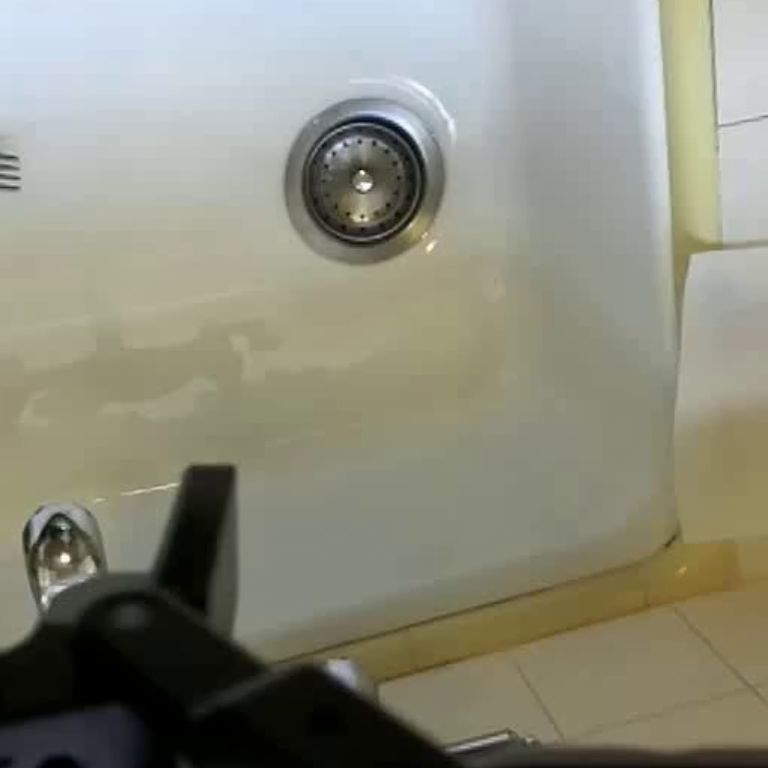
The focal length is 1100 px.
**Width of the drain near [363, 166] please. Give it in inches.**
Around 4.3 in.

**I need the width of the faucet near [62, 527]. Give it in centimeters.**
Around 2.7 cm.

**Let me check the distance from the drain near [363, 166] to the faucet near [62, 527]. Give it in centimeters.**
Around 43.1 cm.

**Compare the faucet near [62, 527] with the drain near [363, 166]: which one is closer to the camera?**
The faucet.

